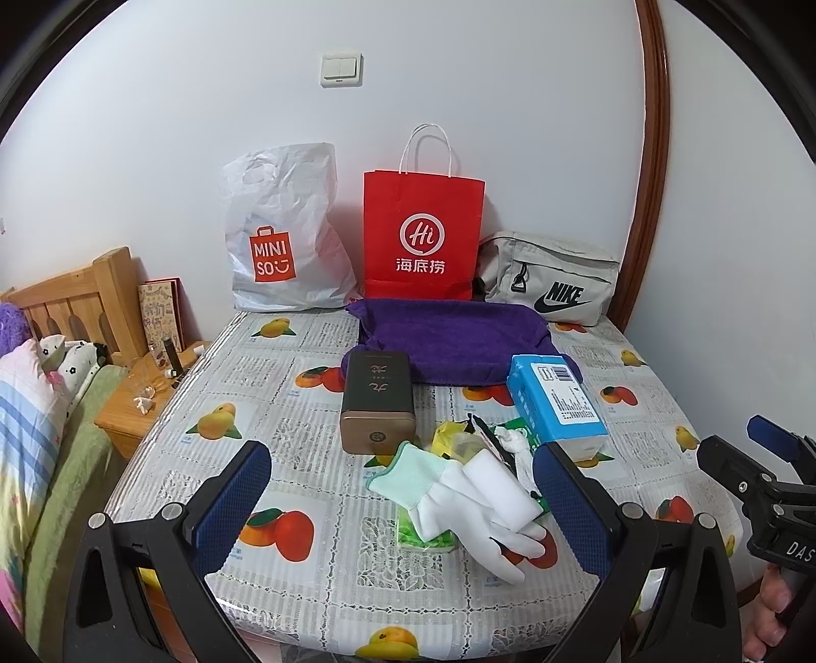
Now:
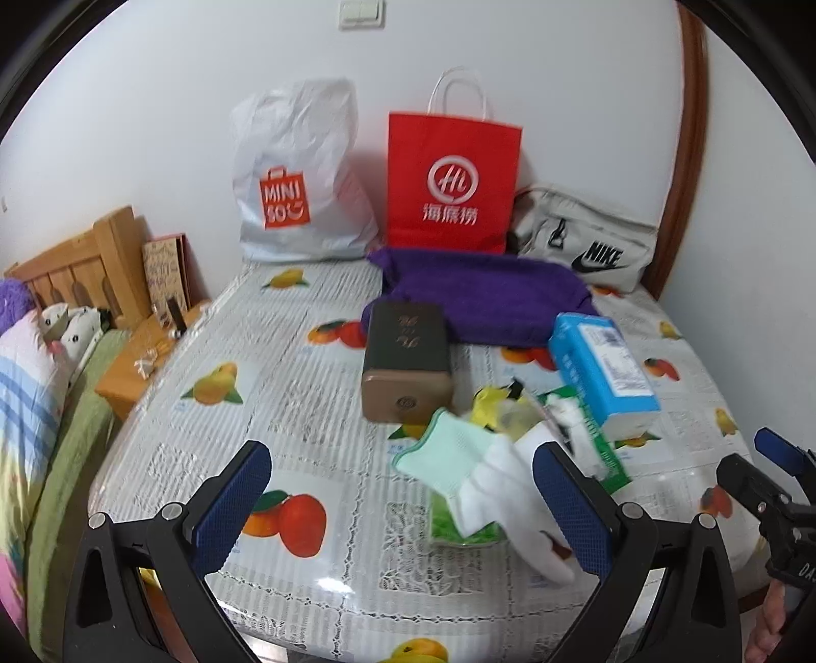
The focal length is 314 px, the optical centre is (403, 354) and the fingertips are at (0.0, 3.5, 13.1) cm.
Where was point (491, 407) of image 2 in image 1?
[448, 439]
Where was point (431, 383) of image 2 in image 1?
[397, 421]
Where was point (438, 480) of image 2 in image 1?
[402, 497]
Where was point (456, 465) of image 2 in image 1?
[416, 485]
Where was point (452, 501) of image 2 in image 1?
[412, 512]
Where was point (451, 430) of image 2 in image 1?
[413, 458]
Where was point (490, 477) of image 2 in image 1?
[444, 494]
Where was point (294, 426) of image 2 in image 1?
[285, 456]
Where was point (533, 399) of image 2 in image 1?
[483, 431]
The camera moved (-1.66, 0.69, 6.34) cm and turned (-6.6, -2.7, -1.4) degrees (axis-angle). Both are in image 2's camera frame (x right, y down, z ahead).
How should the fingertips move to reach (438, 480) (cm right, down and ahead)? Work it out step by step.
Match in image 1: (402, 497)
Lens distortion: too large to triangulate
Depth ≈ 21.3 cm
Right of the camera ≈ 2.6 cm
Down from the camera ≈ 9.1 cm
Offset = (right, down, depth) - fingertips = (2.6, 9.1, 21.3) - (0.0, 3.5, 13.1) = (2.6, 5.6, 8.2) cm
If I closed now, would that point be between the fingertips? no
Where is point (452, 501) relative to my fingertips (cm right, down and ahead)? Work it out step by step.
Match in image 1: (412, 512)
Lens distortion: too large to triangulate
Depth ≈ 19.6 cm
Right of the camera ≈ 3.3 cm
Down from the camera ≈ 10.0 cm
Offset = (right, down, depth) - fingertips = (3.3, 10.0, 19.6) - (0.0, 3.5, 13.1) = (3.3, 6.5, 6.5) cm
If I closed now, would that point be between the fingertips? no
